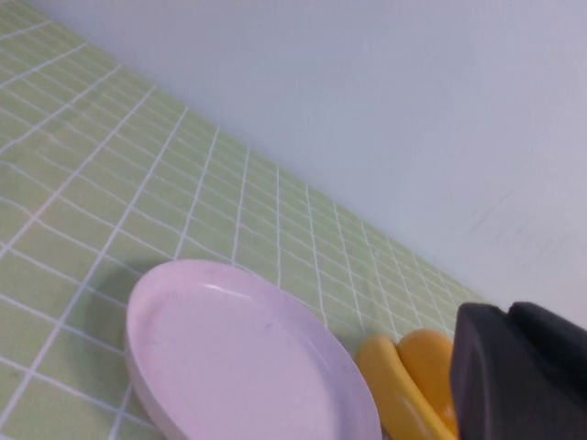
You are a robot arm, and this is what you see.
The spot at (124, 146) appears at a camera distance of 523 mm.
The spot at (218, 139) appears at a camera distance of 696 mm.
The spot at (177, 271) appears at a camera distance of 382 mm.
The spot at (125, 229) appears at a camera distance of 412 mm.
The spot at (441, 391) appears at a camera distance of 409 mm.
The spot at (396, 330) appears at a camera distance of 563 mm.
